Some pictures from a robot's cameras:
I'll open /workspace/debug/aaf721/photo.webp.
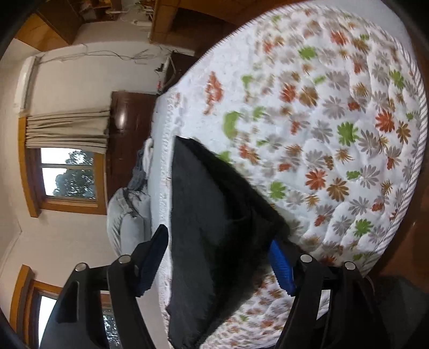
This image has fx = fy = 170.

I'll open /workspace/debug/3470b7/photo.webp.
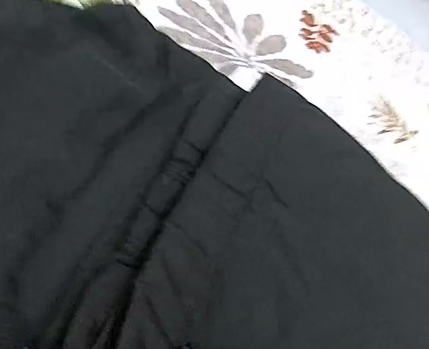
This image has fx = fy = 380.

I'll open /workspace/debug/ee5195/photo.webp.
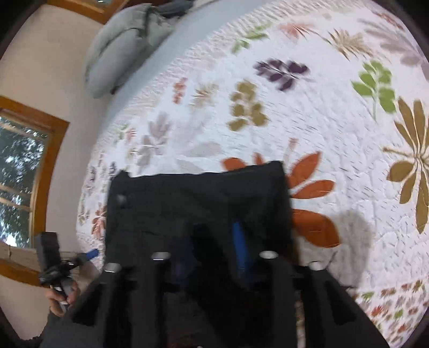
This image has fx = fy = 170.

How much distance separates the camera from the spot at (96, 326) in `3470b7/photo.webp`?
4.7 inches

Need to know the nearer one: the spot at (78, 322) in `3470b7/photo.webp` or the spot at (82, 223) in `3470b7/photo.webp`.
The spot at (78, 322) in `3470b7/photo.webp`

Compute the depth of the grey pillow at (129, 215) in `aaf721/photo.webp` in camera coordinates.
50.9 inches

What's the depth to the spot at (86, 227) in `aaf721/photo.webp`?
79.0 inches

